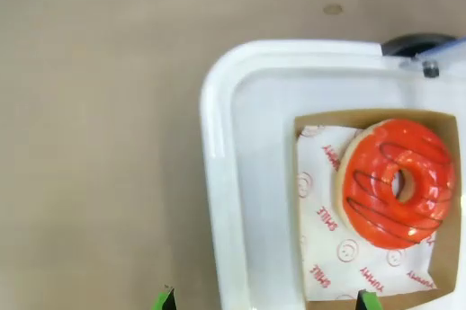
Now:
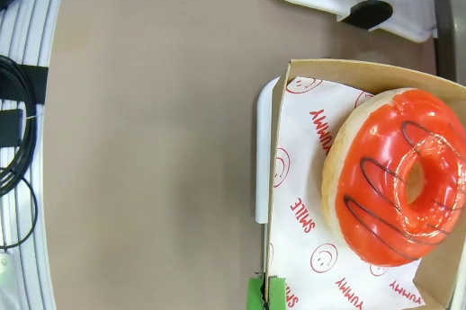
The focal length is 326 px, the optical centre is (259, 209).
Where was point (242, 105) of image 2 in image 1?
[185, 110]
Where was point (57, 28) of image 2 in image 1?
out of view
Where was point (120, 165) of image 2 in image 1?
[22, 234]
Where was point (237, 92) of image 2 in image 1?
[172, 89]
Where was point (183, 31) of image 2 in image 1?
[82, 15]
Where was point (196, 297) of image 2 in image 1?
out of view
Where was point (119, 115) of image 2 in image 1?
[10, 162]
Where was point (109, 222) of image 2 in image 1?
[28, 309]
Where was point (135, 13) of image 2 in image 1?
[22, 13]
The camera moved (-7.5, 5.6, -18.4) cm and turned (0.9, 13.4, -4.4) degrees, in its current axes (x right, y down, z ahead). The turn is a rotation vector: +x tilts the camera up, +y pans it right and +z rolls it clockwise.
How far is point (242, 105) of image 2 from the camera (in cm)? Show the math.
Match in image 1: (185, 110)
Lens distortion: small
Corrected for the turn = (185, 110) rotated by (-0.9, -13.4, 4.4) degrees = (108, 99)
Shift in x = 108 - 242 = -134 px
Pixels from centre = 108 - 259 = -151 px
Depth = (focal length · move right - pixels from centre · move ahead) / shift = (326 · (-7.5) - (-151) · (-18.4)) / (-134) = (-2445 - 2778.4) / (-134) = -5223.4 / (-134) = 39.0 cm
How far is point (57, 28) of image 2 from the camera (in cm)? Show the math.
Match in image 1: out of view, so can't triangulate
Depth by eye ≈ 28.8 cm
